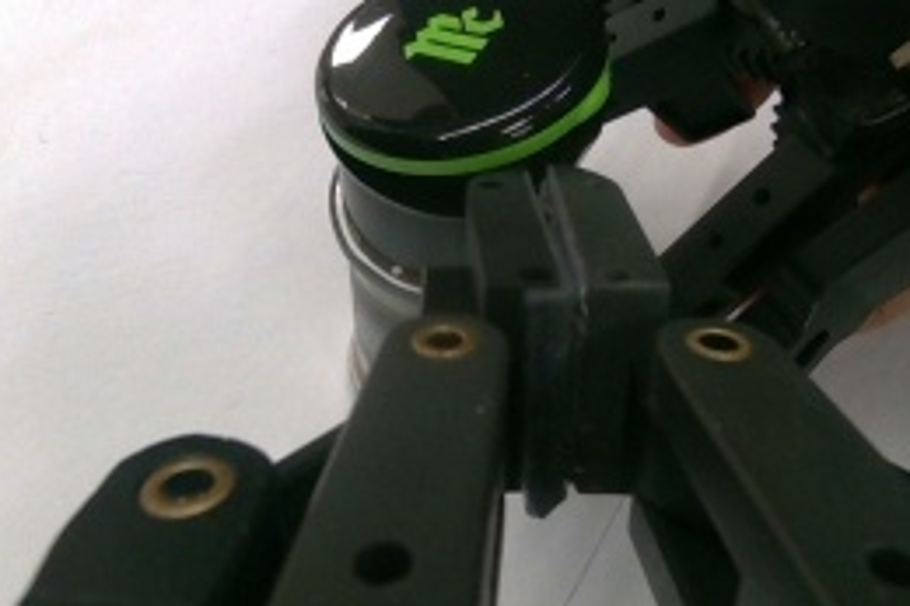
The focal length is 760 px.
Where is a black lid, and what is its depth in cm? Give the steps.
Location: (463, 75)
Edge pixels: (321, 102), (604, 37)
Span in pixels = sqrt((604 - 321)**2 + (102 - 37)**2) = 290 px
Physical span ~ 3.9 cm
Depth = focal length * physical span / span in pixels = 760 * 3.9 / 290 = 10.2 cm
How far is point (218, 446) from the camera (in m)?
0.066
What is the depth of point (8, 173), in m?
0.216
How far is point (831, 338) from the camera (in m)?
0.121
